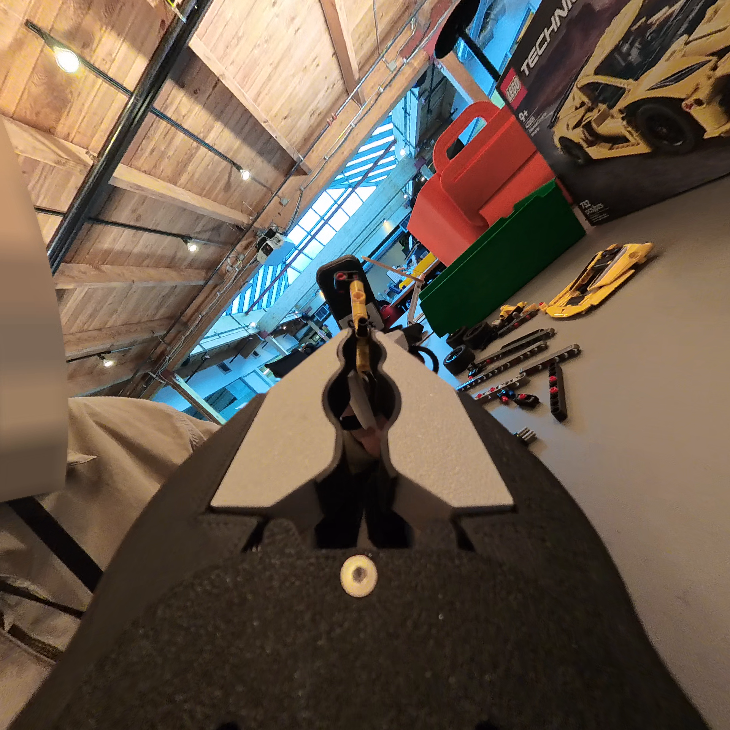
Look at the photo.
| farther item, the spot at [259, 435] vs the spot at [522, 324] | the spot at [522, 324] |
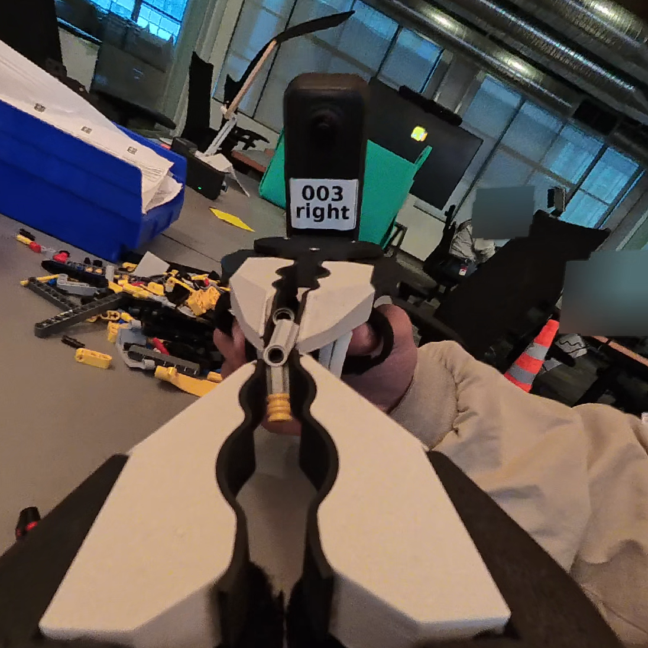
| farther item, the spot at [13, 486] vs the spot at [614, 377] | the spot at [614, 377] |
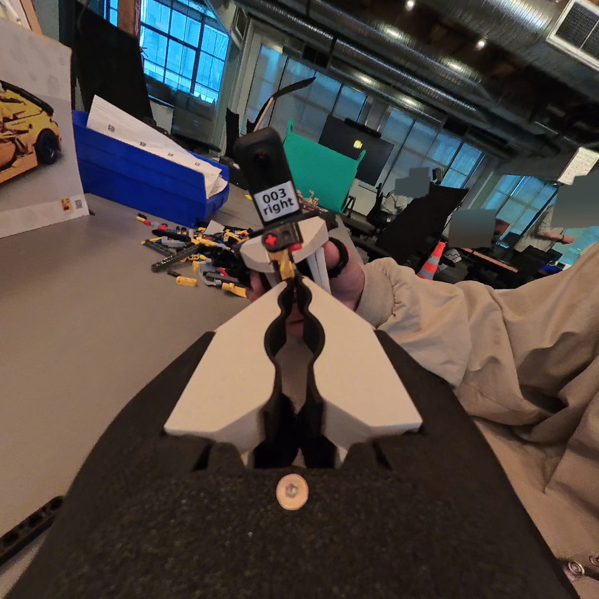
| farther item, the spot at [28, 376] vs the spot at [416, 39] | the spot at [416, 39] |
